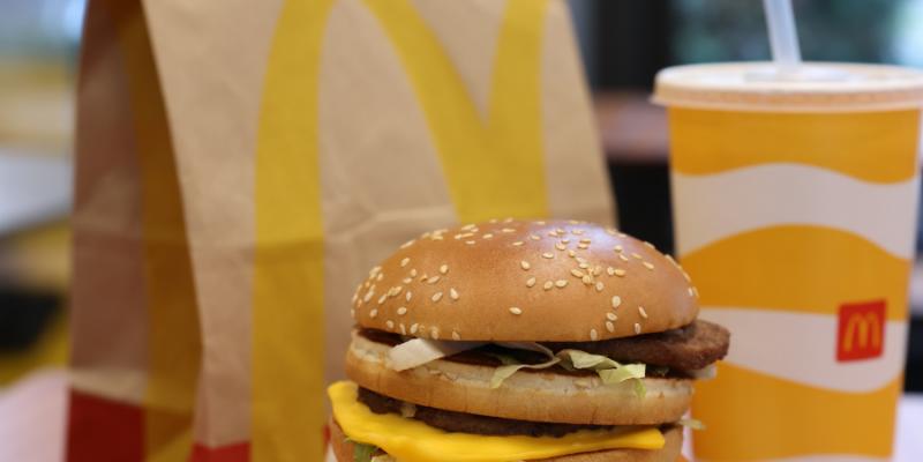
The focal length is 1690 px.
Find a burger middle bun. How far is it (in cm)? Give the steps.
Position in the image: (516, 390)
Edge pixels: (346, 373), (685, 408)
Apparent span = √((685 - 346)² + (408 - 373)²) = 341 px
Actual span ≈ 9.0 cm
Depth = focal length × actual span / apparent span = 1690 × 9.0 / 341 = 44.6 cm
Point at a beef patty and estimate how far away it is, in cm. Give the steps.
Position in the image: (636, 348)
Edge pixels: (366, 337), (726, 348)
Apparent span = √((726 - 366)² + (348 - 337)²) = 360 px
Actual span ≈ 9.8 cm
Depth = focal length × actual span / apparent span = 1690 × 9.8 / 360 = 46.0 cm
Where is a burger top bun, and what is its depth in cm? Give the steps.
Position in the image: (525, 284)
Edge pixels: (355, 291), (688, 284)
Apparent span = √((688 - 355)² + (291 - 284)²) = 333 px
Actual span ≈ 8.9 cm
Depth = focal length × actual span / apparent span = 1690 × 8.9 / 333 = 45.2 cm
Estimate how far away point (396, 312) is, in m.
0.453
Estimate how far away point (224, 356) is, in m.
0.493
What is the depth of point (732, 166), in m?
0.528
